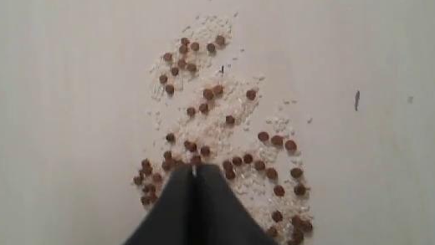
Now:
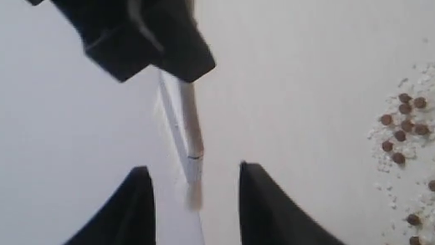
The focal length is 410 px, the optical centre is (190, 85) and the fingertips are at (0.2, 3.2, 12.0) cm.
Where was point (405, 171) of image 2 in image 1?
[172, 100]
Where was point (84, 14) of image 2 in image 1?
out of view
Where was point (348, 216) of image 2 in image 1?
[119, 137]
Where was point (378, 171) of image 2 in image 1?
[151, 99]
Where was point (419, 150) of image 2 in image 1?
[186, 84]
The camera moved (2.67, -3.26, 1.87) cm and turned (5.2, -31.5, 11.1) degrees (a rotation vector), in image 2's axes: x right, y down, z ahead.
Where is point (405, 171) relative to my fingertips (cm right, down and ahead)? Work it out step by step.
Match in image 1: (172, 100)
Lens distortion: small
With the camera's turn undone = (172, 100) rotated by (-5.2, 31.5, -11.1) degrees = (425, 122)
Parallax in y = 122 - 171 = -49 px
Pixels from centre = 122 - 85 = 37 px
Depth = (focal length * move down - pixels from centre * move ahead) / parallax = (410 * (-3.26) - 37 * 1.87) / (-49) = (-1336.6 - 69.19) / (-49) = -1405.79 / (-49) = 28.7 cm
Right of the camera: about 14.7 cm
Down from the camera: about 5.9 cm
Offset = (right, down, depth) - fingertips = (14.7, 5.9, 28.7) - (0.2, 3.2, 12.0) = (14.5, 2.7, 16.7) cm
Between the fingers? no
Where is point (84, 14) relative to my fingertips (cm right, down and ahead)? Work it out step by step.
Match in image 1: out of view, so can't triangulate
Depth: about 14.8 cm
Right of the camera = (x - centre x) * depth / focal length = (84 - 190) * 14.8 / 410 = -3.8 cm
Down from the camera = (y - centre y) * depth / focal length = (14 - 85) * 14.8 / 410 = -2.6 cm
Offset = (right, down, depth) - fingertips = (-3.8, -2.6, 14.8) - (0.2, 3.2, 12.0) = (-4.0, -5.8, 2.8) cm
Between the fingers? no
